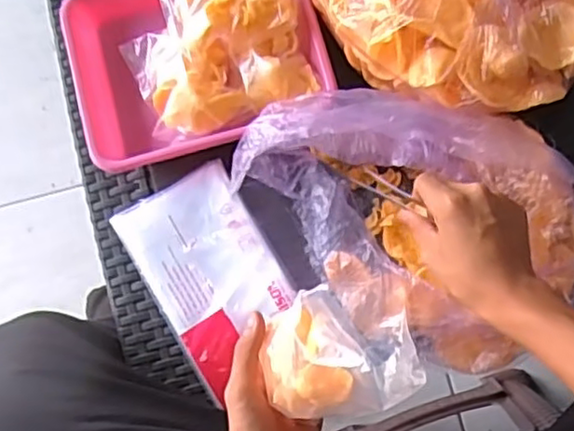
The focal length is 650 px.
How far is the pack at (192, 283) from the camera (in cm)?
57.1
